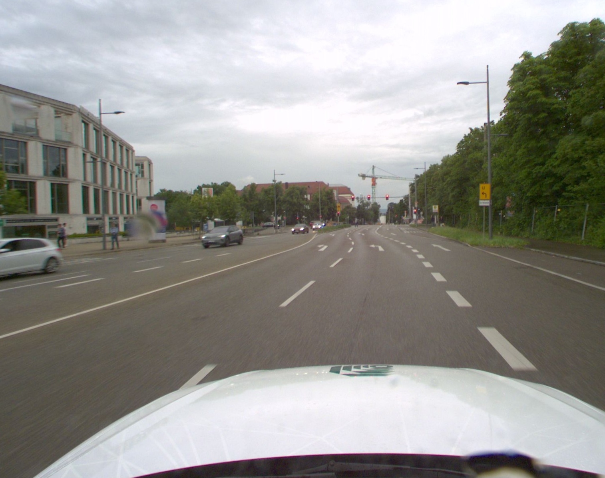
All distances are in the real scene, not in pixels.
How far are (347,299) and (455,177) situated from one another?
46.3 meters

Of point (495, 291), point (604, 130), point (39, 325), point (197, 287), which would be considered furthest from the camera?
point (604, 130)

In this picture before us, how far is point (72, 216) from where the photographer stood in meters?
47.9

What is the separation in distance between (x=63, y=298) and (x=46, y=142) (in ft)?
142

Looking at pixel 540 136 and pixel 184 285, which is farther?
pixel 540 136

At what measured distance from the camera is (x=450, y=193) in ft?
163

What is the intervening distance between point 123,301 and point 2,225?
40.3 metres

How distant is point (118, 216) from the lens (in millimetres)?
65111

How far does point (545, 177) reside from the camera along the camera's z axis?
2251 cm

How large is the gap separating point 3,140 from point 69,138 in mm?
7052

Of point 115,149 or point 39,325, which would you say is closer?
point 39,325

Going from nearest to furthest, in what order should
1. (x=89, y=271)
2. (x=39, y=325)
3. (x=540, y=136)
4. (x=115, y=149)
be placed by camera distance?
(x=39, y=325) → (x=89, y=271) → (x=540, y=136) → (x=115, y=149)

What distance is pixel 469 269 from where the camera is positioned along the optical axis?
1154cm

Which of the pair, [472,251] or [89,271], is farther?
[472,251]

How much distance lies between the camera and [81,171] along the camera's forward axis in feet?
162

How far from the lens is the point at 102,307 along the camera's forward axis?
7.91 m

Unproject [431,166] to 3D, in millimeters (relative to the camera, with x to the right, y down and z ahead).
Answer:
(25392, -13979, 71595)

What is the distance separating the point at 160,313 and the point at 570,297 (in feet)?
25.4

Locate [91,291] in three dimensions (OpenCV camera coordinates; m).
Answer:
(-4.89, 1.20, 10.13)

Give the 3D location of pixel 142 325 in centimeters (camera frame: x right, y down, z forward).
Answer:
(-233, 127, 634)

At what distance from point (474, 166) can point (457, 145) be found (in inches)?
186

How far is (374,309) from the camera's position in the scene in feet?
22.5

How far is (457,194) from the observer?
48.7 m
